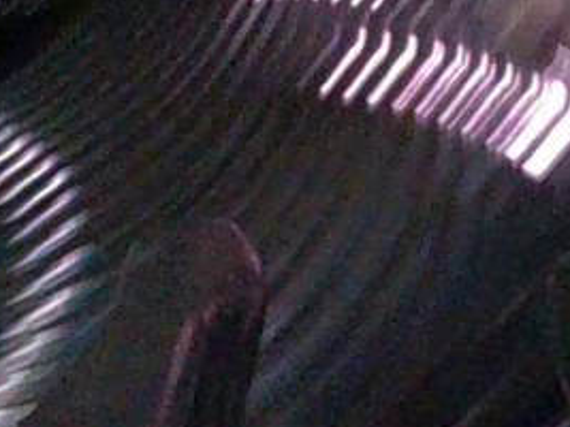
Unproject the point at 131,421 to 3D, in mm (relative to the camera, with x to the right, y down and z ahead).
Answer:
(-12, 16, 68)

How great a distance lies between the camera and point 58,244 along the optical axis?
1.191 ft

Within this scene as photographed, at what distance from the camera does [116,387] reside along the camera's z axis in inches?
2.82

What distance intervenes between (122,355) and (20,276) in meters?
0.299

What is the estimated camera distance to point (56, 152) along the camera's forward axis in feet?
1.266

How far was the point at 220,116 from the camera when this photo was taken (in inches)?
14.85

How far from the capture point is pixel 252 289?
0.297ft

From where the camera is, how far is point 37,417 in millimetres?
72

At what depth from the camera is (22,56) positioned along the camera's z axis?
16.20 inches

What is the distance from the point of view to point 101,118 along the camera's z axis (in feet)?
1.277

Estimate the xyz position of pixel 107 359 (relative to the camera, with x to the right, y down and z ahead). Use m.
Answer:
(-0.015, 0.013, 0.075)

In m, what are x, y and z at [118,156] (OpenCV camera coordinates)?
(-0.072, -0.024, 0.379)

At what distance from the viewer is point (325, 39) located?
0.378 meters
